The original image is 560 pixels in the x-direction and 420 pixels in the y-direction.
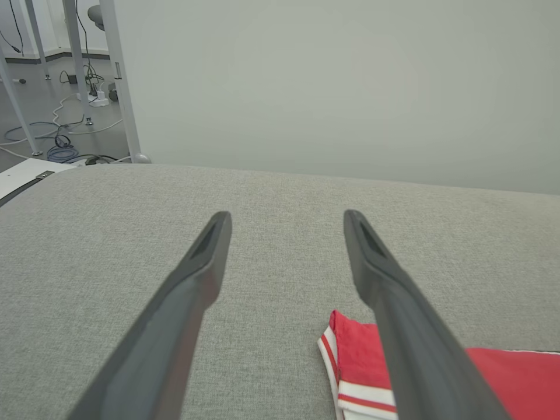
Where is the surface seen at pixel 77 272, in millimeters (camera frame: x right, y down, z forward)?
(-193, 59, 264)

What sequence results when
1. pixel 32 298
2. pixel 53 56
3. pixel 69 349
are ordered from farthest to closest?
1. pixel 53 56
2. pixel 32 298
3. pixel 69 349

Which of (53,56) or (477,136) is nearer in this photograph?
(477,136)

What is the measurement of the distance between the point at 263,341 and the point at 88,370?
0.13 meters

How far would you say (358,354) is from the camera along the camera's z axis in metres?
0.21

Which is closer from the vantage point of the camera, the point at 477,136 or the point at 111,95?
the point at 477,136

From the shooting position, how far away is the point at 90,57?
2.08 m

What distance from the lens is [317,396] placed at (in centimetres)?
20.2

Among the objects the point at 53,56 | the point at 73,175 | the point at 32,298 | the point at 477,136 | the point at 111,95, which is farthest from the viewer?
the point at 53,56

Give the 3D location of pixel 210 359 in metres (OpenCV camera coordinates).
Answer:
(-0.052, 0.111, 0.213)

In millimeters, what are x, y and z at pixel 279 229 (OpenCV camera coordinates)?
(-1, 22, 331)

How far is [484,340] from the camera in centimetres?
24.4

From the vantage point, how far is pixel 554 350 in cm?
24.1

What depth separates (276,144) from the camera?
67.7cm

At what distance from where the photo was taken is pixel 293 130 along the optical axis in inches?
25.73

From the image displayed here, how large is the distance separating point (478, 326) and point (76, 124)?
177.2cm

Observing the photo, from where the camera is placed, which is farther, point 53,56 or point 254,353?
point 53,56

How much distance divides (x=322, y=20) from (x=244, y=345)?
0.56 meters

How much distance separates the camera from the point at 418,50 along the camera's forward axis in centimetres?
54.2

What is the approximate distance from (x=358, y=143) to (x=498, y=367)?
0.53m

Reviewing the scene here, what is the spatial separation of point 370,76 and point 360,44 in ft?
0.21

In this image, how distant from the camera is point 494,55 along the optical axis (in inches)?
21.26
